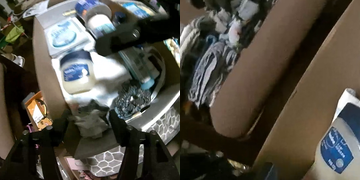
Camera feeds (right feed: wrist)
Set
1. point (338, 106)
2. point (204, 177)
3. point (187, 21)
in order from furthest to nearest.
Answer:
point (187, 21) → point (338, 106) → point (204, 177)

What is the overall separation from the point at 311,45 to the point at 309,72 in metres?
0.56

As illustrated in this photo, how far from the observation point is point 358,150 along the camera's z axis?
6.05 inches

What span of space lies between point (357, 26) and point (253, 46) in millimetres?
532

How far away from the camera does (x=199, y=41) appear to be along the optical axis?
2.406ft

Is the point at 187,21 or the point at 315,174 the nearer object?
the point at 315,174

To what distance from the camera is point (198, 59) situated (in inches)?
29.44

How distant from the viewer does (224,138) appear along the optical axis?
2.351 ft

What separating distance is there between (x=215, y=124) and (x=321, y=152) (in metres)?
0.61

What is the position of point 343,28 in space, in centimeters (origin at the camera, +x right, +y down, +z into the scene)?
(7.8, -7.0, 21.2)

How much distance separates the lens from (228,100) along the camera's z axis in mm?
727

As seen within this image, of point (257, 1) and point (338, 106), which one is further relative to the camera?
point (257, 1)

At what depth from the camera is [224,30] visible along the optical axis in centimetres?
82.6

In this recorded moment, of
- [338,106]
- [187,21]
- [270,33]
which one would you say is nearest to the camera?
[338,106]

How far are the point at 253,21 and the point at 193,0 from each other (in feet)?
1.58

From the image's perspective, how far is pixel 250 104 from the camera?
0.72 m

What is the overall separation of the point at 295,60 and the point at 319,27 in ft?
0.52

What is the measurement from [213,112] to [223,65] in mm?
176

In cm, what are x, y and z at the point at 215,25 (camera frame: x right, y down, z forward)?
(-24.5, -26.9, 82.6)

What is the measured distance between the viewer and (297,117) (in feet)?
0.71

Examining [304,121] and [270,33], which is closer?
[304,121]

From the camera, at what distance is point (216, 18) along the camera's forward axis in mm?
832

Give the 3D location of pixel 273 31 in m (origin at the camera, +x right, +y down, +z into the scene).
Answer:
(0.006, -0.201, 0.696)
